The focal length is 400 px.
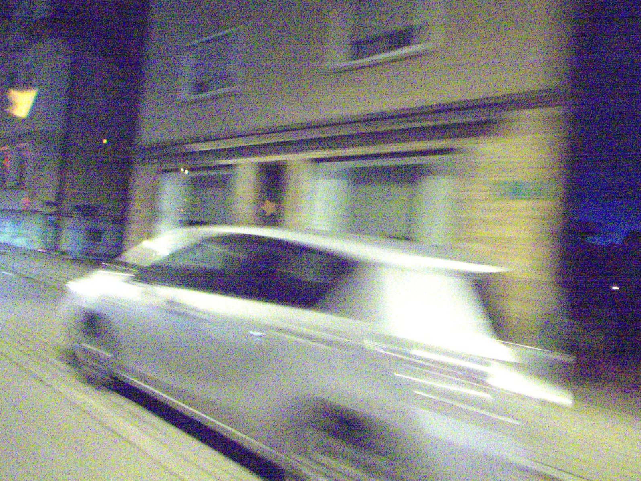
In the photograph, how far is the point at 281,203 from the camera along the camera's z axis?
871cm

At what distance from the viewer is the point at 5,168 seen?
1584cm

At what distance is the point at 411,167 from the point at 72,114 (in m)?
13.5

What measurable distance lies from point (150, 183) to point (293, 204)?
15.2ft

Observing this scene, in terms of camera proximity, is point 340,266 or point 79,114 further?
point 79,114

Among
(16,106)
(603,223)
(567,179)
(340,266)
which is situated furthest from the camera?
(16,106)

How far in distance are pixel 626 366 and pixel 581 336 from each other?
2.39 meters

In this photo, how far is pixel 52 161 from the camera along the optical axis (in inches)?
551

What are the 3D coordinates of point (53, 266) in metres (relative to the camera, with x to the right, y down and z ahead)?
(-7.09, 0.67, 10.52)

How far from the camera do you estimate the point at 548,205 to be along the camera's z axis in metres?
5.49

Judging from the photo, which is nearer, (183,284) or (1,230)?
(183,284)

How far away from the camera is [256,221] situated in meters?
8.22

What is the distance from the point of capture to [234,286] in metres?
2.72

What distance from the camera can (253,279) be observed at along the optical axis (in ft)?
9.23

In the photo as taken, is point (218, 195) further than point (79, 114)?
No

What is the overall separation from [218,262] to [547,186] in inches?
176

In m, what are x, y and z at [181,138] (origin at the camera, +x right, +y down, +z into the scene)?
(-3.28, -2.33, 9.46)

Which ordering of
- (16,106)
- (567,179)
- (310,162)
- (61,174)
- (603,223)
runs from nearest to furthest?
1. (310,162)
2. (567,179)
3. (603,223)
4. (61,174)
5. (16,106)

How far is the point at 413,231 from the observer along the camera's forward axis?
6.63 meters

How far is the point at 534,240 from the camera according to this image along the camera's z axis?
5.13 meters

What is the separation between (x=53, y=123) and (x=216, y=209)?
894 centimetres

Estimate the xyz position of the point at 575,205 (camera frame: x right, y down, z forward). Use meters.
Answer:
(8.83, -1.15, 13.69)

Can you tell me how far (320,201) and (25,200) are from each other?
12.5 m
